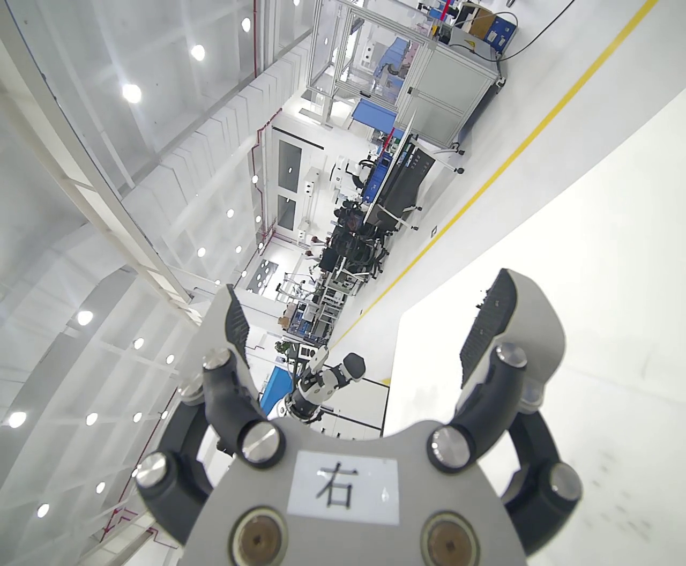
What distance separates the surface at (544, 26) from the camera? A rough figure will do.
approximately 2.0m

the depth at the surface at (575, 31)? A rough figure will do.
approximately 1.5m

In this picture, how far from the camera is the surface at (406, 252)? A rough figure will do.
approximately 3.8m

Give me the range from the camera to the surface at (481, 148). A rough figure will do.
approximately 2.5m

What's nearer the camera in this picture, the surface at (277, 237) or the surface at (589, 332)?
the surface at (589, 332)

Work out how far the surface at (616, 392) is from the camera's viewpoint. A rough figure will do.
approximately 0.2m

